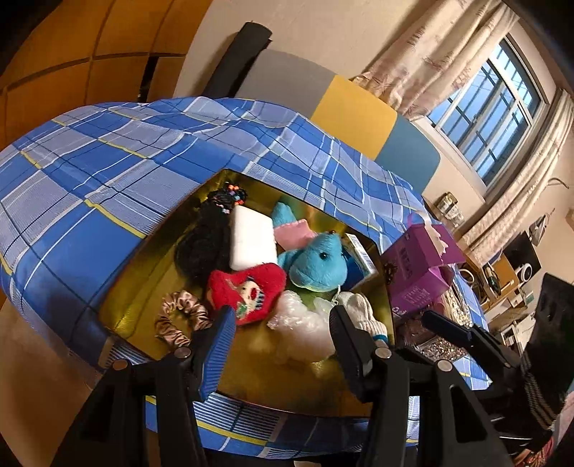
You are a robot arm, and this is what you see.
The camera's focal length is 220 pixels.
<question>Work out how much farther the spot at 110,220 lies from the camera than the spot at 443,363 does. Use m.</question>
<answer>0.153 metres</answer>
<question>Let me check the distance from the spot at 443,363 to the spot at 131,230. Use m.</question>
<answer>0.309 metres</answer>
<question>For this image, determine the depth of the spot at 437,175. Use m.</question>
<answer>1.249 metres</answer>
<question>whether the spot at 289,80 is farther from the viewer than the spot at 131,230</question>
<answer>yes</answer>
